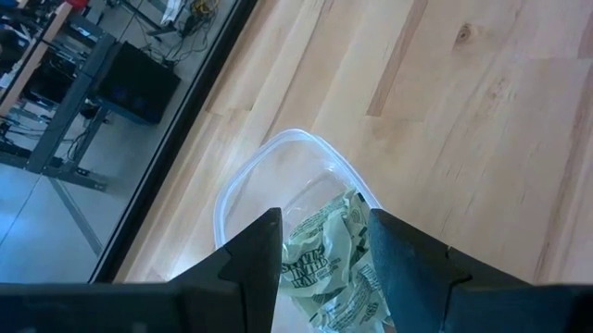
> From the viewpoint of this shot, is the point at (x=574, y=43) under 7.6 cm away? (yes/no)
No.
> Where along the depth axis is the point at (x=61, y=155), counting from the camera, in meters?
About 2.488 m.
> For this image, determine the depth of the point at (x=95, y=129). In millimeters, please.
About 2530 mm.
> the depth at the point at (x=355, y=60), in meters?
About 0.244 m.
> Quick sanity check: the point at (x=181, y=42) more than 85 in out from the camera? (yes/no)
Yes.
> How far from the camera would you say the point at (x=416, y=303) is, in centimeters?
About 7.2 cm.
